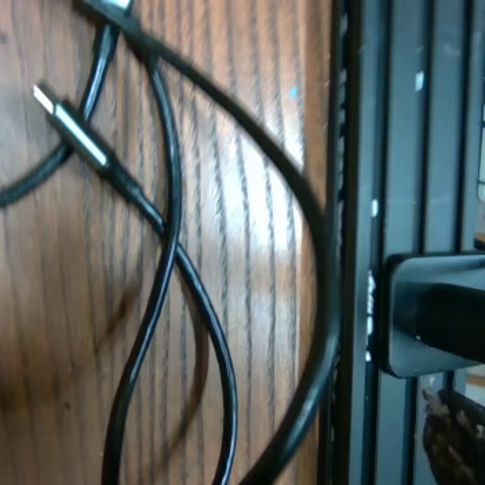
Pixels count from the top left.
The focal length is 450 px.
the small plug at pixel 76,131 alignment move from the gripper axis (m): left: 0.040, up: 0.045
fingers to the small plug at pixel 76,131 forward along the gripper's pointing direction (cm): 6.5
